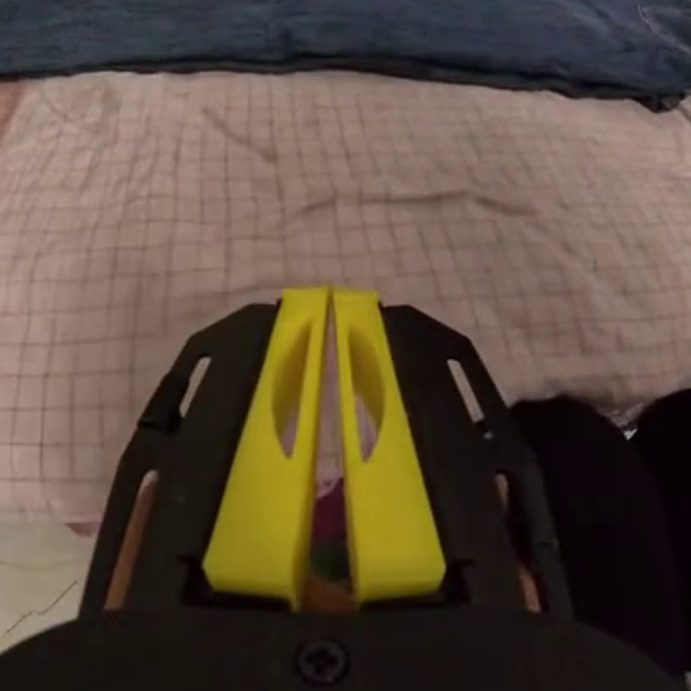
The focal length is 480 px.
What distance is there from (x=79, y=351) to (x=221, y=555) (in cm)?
25.7

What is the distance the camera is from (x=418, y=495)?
0.251ft

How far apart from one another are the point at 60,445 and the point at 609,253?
16.46 inches

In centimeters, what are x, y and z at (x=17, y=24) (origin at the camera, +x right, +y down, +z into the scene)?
(-38.4, -36.2, 39.8)

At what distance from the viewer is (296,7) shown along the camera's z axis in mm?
442

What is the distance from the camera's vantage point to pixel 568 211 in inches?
14.44

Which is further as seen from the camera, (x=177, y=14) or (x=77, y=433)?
(x=177, y=14)

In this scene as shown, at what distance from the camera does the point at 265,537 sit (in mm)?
70

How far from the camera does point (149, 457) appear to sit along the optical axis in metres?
0.080

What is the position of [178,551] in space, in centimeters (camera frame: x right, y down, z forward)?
(-2.5, 3.1, 6.6)

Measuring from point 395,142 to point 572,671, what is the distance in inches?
15.56

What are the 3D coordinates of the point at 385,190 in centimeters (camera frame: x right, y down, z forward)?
(3.1, -11.7, 35.3)

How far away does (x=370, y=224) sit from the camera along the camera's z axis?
33.9 cm

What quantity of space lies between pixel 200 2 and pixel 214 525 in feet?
1.846

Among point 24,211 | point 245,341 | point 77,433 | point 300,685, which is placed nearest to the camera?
point 300,685

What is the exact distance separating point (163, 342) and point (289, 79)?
11.35 inches

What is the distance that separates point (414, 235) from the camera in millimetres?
338

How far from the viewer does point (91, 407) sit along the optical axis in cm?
26.6

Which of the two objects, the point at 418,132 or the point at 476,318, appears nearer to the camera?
the point at 476,318

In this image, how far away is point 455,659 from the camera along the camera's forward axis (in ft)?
0.168

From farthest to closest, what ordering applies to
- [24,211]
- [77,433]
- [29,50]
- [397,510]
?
[29,50]
[24,211]
[77,433]
[397,510]

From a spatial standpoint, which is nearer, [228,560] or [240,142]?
[228,560]

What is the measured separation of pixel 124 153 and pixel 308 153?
0.152m
